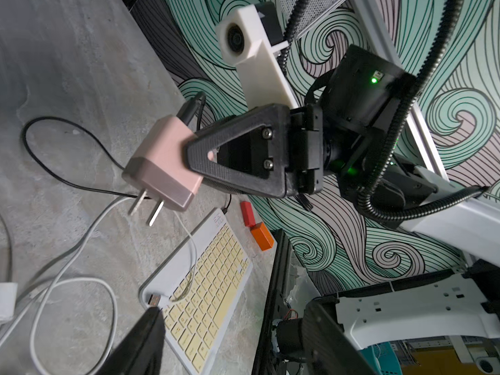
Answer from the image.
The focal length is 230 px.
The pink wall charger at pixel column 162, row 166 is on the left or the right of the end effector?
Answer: left
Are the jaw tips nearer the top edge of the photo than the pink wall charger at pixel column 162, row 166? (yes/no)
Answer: no
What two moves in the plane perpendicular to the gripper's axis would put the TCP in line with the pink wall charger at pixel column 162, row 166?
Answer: left by 0.042 m and up by 0.034 m
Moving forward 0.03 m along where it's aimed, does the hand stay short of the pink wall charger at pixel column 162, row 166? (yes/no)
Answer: yes
